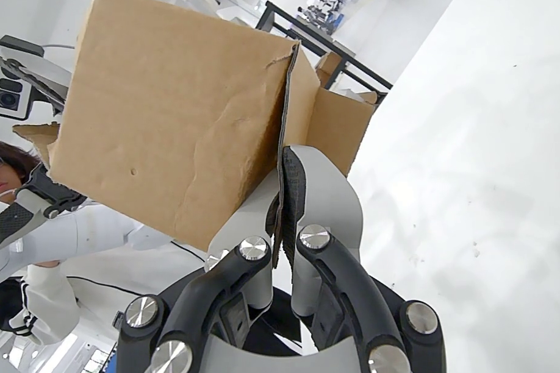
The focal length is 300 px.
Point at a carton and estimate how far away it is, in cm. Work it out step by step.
Location: (175, 112)
Opposite edges: (146, 224), (240, 26)
Apparent span = sqrt((240 - 146)^2 + (224 - 26)^2) = 219 px
True span ≈ 8.4 cm
Distance from the camera = focal length * true span / apparent span = 300 * 8.4 / 219 = 11.5 cm
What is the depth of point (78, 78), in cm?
12.1
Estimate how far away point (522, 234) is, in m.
0.194
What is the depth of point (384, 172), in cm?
43.0
